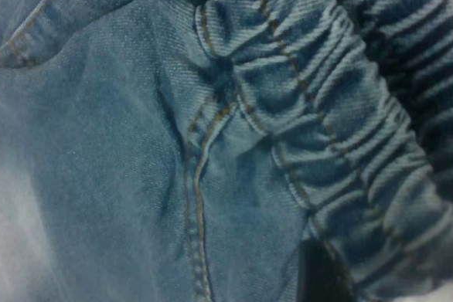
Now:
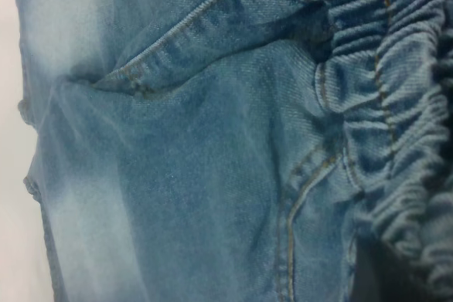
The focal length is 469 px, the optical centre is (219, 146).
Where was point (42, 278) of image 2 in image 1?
out of view
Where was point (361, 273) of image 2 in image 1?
on the gripper
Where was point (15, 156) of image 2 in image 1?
out of view
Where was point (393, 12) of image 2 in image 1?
out of view
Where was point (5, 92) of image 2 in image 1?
out of view
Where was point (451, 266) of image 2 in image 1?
on the gripper
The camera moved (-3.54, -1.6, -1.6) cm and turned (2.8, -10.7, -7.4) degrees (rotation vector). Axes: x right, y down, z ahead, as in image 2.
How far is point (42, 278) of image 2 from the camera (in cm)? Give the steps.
Match in image 1: out of view, so can't triangulate
Estimated depth ≈ 59.1 cm
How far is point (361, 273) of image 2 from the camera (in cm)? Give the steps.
Match in image 1: it moves with the camera, so can't triangulate
Estimated depth ≈ 11.7 cm
